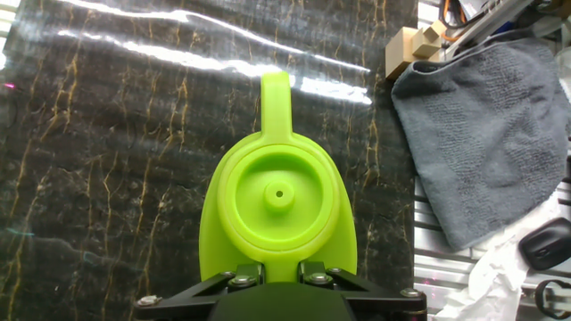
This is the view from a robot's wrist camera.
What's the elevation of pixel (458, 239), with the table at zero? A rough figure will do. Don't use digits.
One inch

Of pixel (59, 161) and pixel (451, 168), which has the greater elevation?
Pixel (451, 168)

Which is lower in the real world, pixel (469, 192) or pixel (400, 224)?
Pixel (400, 224)

